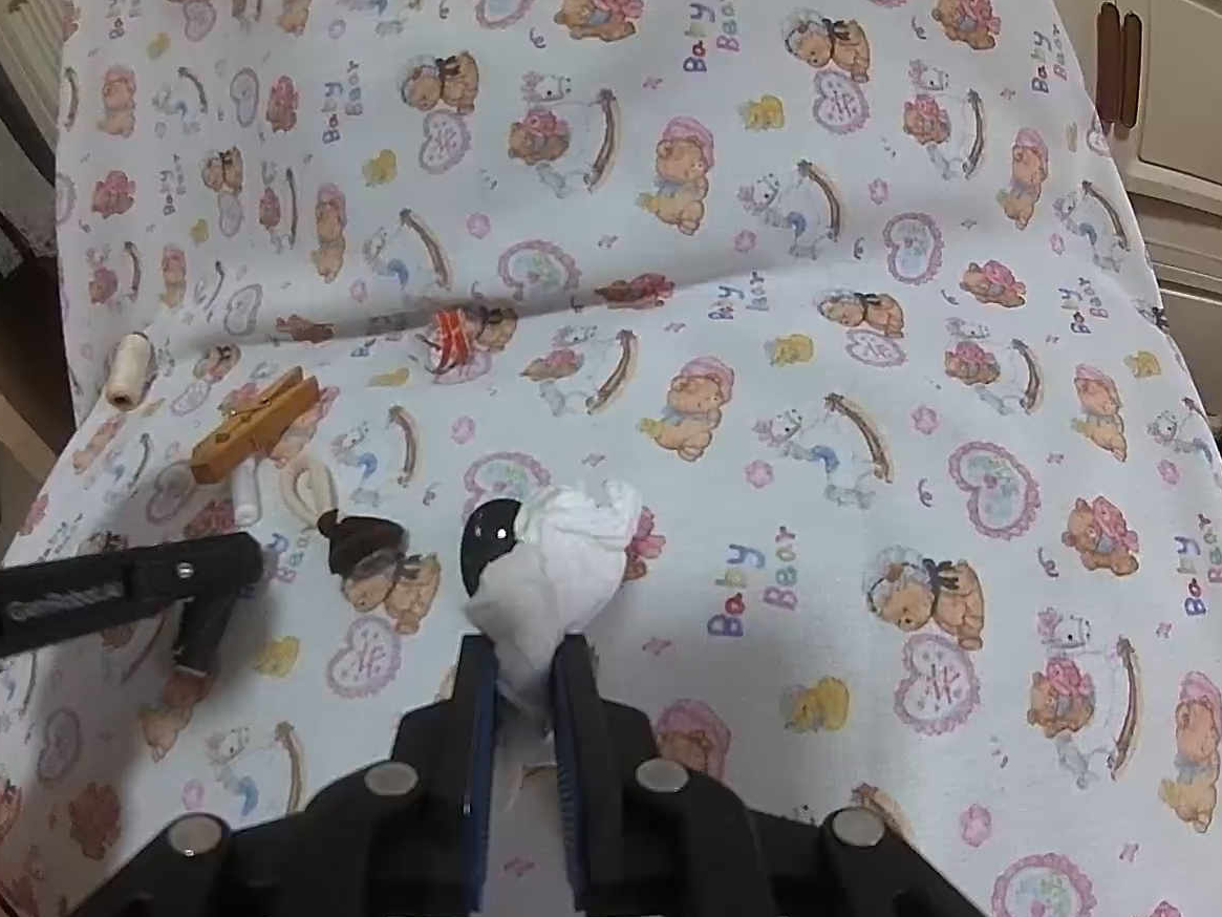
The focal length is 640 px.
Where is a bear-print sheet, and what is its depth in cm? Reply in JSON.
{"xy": [701, 89], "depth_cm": 21.3}
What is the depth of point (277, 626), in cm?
20.9
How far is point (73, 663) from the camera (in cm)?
22.4
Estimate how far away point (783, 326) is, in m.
0.23
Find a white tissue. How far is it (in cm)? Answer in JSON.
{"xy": [543, 592], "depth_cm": 13.0}
